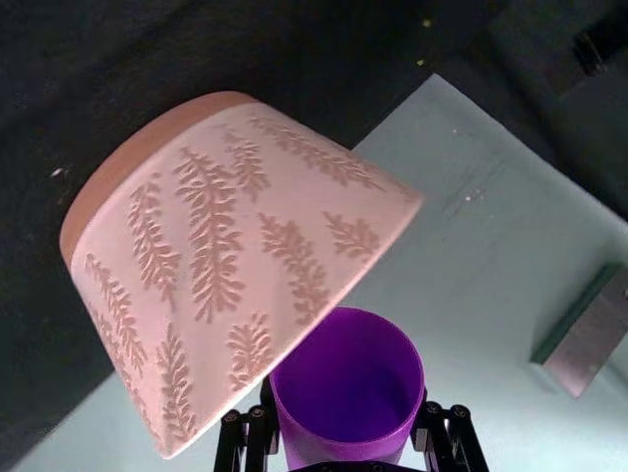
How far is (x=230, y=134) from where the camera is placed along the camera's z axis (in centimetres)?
12.0

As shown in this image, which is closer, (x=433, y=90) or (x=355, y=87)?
(x=355, y=87)

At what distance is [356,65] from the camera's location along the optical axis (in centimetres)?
23.0

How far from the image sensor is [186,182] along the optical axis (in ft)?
0.361

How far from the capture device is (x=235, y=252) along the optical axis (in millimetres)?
102

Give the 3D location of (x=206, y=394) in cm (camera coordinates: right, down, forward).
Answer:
(-2.7, 4.0, 9.8)

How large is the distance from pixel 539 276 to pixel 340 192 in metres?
0.788

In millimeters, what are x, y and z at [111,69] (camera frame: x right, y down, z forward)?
(-48, -40, 92)

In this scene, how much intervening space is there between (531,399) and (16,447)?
781mm

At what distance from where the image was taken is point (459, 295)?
74.2 centimetres

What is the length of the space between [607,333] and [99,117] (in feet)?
2.976

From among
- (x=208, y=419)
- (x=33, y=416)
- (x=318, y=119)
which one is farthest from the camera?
(x=33, y=416)

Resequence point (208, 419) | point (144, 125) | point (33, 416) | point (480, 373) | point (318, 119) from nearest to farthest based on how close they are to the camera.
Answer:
point (208, 419)
point (144, 125)
point (318, 119)
point (33, 416)
point (480, 373)

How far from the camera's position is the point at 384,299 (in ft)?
2.391

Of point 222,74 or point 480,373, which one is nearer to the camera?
point 222,74

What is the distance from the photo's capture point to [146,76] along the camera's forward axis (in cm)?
10.3

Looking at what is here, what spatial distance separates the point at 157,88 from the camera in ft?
0.361

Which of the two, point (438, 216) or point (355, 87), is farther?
point (438, 216)

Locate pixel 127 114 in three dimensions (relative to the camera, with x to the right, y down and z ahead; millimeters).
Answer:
(-52, -34, 109)

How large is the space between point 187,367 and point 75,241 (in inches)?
2.23

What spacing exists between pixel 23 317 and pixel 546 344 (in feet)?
2.724

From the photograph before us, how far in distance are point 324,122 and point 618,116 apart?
65.8 cm

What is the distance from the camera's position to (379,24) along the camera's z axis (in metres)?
0.208
